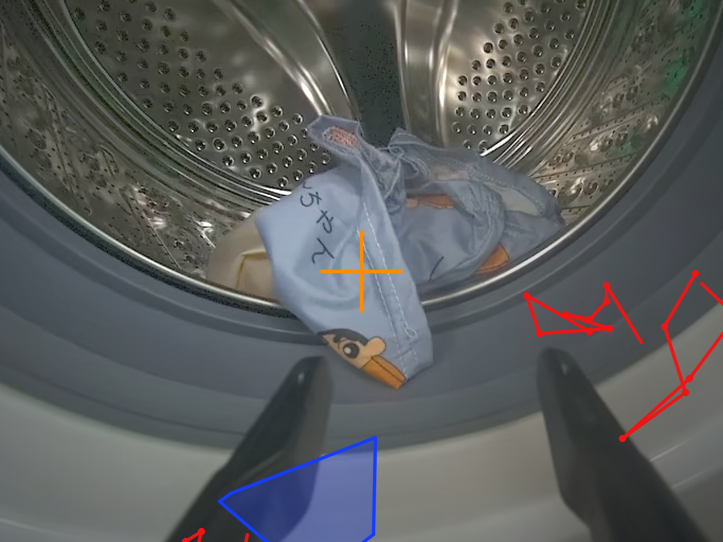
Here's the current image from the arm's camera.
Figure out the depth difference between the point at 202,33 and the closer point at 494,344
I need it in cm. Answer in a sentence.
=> The offset in depth of the point at 202,33 relative to the point at 494,344 is 23.3 cm.
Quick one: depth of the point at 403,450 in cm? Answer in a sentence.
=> The distance between the camera and the point at 403,450 comes out to 19.3 cm.
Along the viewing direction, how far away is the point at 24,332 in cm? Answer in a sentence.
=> In camera coordinates, the point at 24,332 has a depth of 17.4 cm.
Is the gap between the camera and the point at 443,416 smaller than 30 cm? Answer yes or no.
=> Yes.
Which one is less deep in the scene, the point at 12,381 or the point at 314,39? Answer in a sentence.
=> Of the point at 314,39 and the point at 12,381, the one nearer the lens is the point at 12,381.
